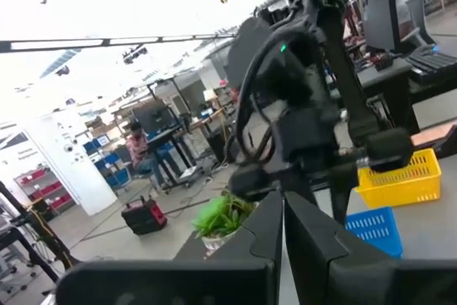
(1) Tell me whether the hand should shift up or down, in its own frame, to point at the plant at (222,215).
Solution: down
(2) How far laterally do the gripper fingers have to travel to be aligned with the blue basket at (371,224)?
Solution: 18.8 centimeters to the right
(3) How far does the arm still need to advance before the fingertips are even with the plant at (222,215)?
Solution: 34.6 centimeters
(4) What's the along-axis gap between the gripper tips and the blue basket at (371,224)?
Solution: 31.4 centimeters
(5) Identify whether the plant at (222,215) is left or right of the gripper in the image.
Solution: left
